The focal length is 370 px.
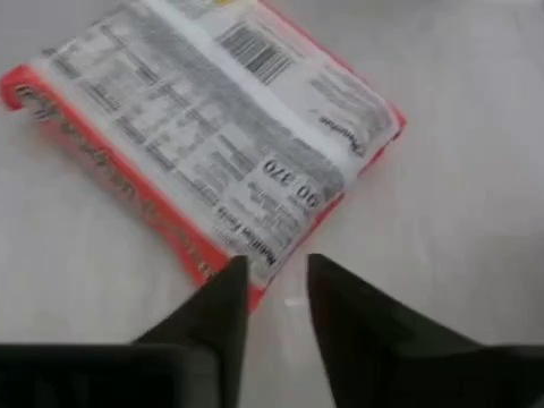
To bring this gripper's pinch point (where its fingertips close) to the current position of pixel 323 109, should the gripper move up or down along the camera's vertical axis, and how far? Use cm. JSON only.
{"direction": "up", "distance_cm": 5.6}

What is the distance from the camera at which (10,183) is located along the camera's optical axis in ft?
0.46

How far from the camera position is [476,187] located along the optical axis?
18.5cm

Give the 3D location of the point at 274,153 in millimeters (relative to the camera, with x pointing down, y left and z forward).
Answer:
(-18, -1, 135)

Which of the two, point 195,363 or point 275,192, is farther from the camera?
point 275,192

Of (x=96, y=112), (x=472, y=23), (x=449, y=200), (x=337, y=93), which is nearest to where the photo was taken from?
(x=96, y=112)

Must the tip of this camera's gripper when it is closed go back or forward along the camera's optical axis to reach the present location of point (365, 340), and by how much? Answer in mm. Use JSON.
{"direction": "back", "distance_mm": 42}

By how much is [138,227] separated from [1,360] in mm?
117

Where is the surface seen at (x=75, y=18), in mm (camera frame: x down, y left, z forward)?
(-95, 101, 178)

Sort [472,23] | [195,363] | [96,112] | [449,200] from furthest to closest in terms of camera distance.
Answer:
[472,23]
[449,200]
[96,112]
[195,363]

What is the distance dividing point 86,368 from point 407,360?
43 millimetres

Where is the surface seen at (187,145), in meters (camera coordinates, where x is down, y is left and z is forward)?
(-0.021, 0.030, 0.128)

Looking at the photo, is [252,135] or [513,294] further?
[513,294]

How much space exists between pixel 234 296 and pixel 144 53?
109 millimetres

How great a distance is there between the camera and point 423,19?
0.22 meters

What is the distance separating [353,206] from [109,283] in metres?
0.11

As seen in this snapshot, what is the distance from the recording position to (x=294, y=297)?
148mm

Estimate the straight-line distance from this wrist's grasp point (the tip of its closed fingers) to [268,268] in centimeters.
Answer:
1.2

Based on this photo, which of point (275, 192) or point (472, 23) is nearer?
point (275, 192)

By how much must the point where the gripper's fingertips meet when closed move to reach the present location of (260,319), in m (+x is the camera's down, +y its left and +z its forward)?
(0.026, 0.006, 0.032)

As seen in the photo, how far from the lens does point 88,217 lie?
14.3 centimetres

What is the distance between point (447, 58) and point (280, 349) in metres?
0.18

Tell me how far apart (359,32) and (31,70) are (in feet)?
0.55

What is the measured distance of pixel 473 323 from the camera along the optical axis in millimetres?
158

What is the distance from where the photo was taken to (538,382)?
37mm

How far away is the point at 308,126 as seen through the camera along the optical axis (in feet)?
0.47

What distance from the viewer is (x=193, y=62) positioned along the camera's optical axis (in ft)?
0.46
